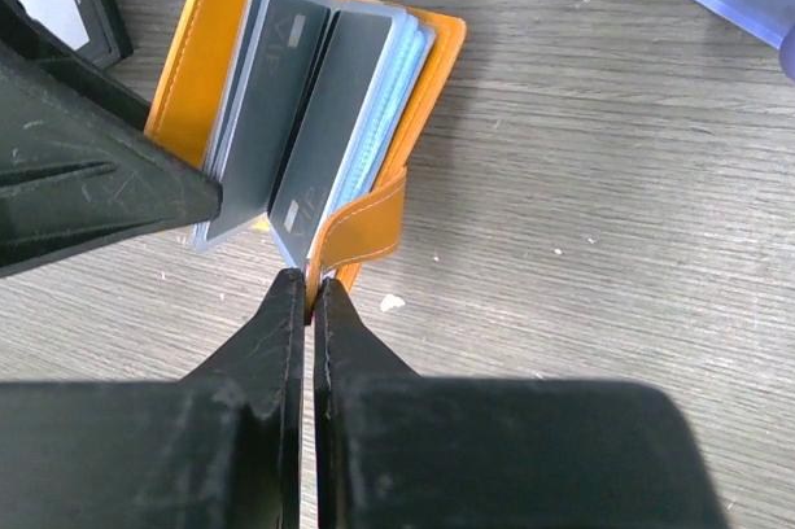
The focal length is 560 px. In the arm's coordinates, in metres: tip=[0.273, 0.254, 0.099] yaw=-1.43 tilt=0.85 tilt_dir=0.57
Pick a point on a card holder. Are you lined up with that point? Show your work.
Card holder: pixel (359, 230)
Going straight down, the gripper lands at: (405, 241)
Offset right in the image ≈ 0.010 m (measured in the arm's xy plane; from this camera angle, the point appears left of the landing spot)
Offset up in the image ≈ 0.016 m
Image right, in the arm's axes = (cos(yaw), sin(yaw)) = (cos(-1.43), sin(-1.43)) = (0.140, -0.990)
Image up, in the arm's axes = (-sin(yaw), cos(yaw)) = (0.990, 0.140)
Move = offset right × image right + offset up × image up = 0.010 × (0.140, -0.990) + 0.016 × (0.990, 0.140) = (0.017, -0.008) m
New position = tip + move = (0.273, 0.254) + (0.017, -0.008) = (0.290, 0.246) m
Length of the move = √(0.017² + (-0.008)²) = 0.019 m
Lined up (within 0.02 m)? 0.019 < 0.02, so yes
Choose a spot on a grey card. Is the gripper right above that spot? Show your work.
Grey card: pixel (291, 21)
Going straight down, the gripper lands at: (405, 241)
Offset right in the image ≈ -0.021 m
Offset up in the image ≈ 0.076 m
Image right, in the arm's axes = (cos(yaw), sin(yaw)) = (cos(-1.43), sin(-1.43)) = (0.140, -0.990)
Image up, in the arm's axes = (-sin(yaw), cos(yaw)) = (0.990, 0.140)
Move = offset right × image right + offset up × image up = -0.021 × (0.140, -0.990) + 0.076 × (0.990, 0.140) = (0.072, 0.031) m
New position = tip + move = (0.273, 0.254) + (0.072, 0.031) = (0.345, 0.285) m
Length of the move = √(0.072² + 0.031²) = 0.078 m
Lined up (within 0.02 m)? 0.078 ≥ 0.02, so no
